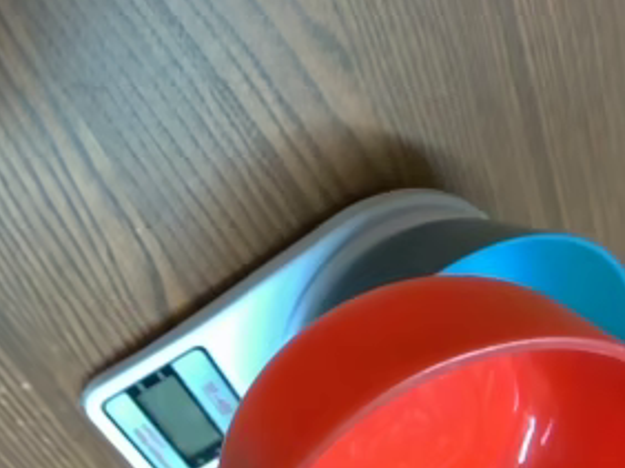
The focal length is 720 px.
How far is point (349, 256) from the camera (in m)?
0.327
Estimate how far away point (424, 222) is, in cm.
33.0
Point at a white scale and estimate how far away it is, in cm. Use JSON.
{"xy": [162, 402], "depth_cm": 33.9}
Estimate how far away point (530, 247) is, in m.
0.301
